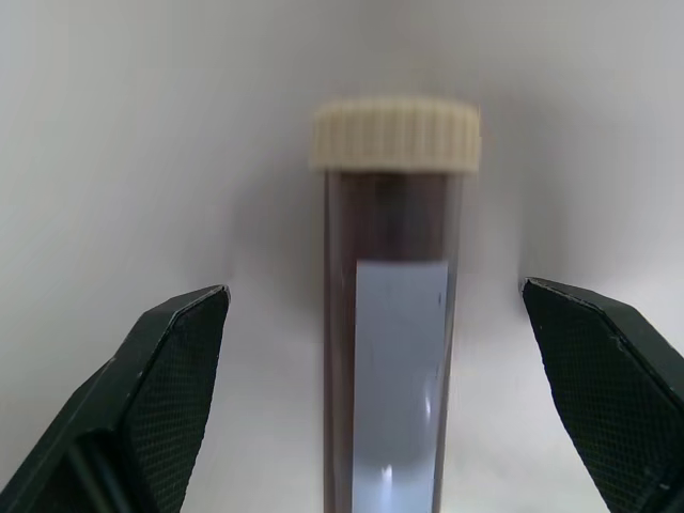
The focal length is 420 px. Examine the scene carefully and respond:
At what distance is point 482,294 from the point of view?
0.333 feet

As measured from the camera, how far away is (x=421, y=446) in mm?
87

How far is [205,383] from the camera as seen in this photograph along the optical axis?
83 mm

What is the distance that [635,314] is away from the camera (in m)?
0.070

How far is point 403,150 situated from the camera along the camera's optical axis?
7.4 cm

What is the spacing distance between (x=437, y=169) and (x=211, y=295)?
0.052m

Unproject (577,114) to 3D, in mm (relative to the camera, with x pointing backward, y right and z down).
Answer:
(-95, 56, -32)

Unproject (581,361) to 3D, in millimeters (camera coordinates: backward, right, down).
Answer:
(-75, 45, 19)

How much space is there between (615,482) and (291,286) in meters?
0.074

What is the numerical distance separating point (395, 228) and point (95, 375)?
0.055 m

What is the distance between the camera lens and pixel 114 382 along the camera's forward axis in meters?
0.060

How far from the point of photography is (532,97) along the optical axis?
0.094m

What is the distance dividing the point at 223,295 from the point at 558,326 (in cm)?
7.0

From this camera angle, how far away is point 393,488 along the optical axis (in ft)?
0.286

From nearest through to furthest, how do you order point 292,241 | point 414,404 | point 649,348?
point 649,348
point 414,404
point 292,241

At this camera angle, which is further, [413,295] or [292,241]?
[292,241]

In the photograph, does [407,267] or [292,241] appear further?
[292,241]

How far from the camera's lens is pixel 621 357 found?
65mm

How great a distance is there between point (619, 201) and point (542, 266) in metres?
0.024

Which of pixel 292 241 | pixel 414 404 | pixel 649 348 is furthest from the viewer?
pixel 292 241

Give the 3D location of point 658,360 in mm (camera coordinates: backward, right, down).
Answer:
(-61, 48, 16)

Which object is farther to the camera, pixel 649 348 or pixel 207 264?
pixel 207 264

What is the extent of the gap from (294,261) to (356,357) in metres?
0.033
